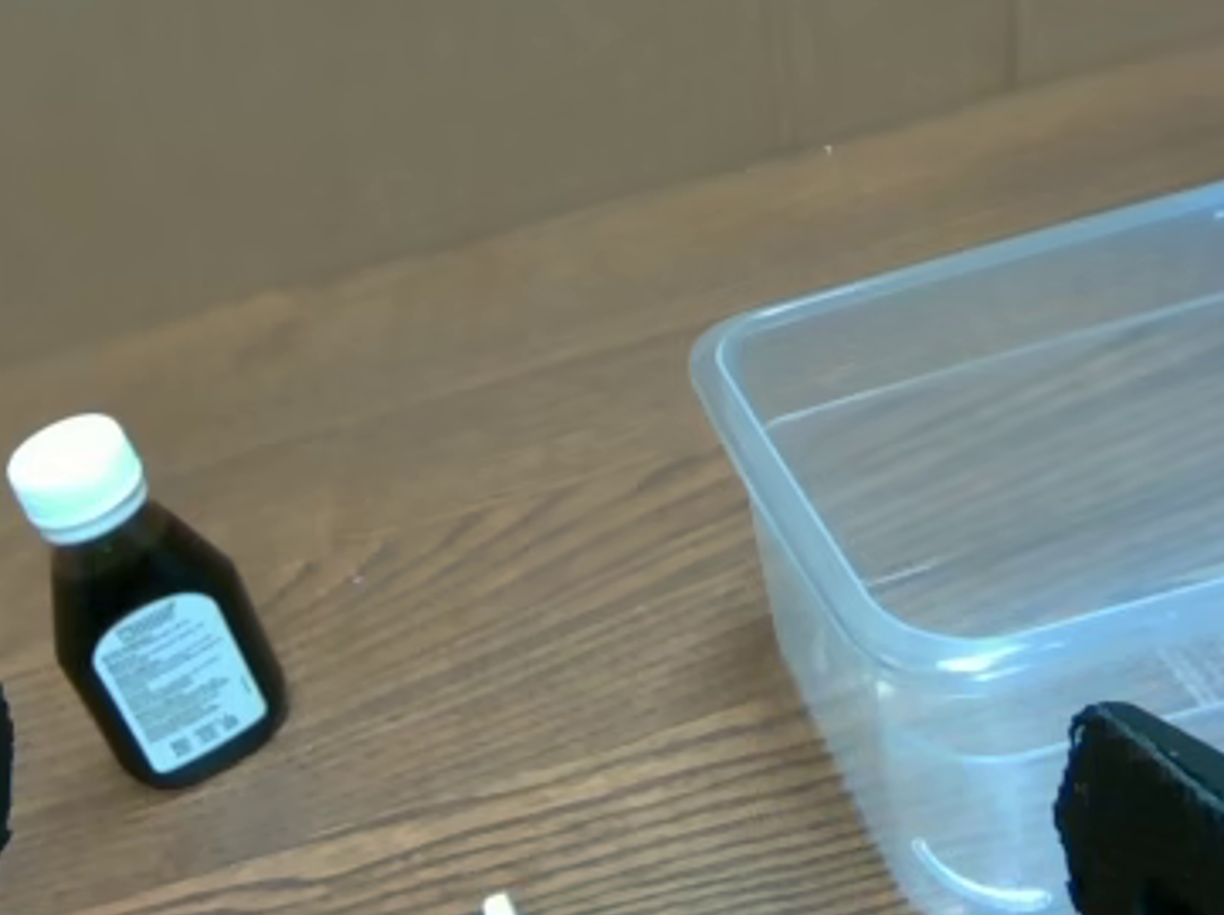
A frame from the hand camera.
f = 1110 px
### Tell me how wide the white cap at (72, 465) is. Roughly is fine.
About 3 cm, judging by the image.

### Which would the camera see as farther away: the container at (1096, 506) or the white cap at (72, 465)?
The container is more distant.

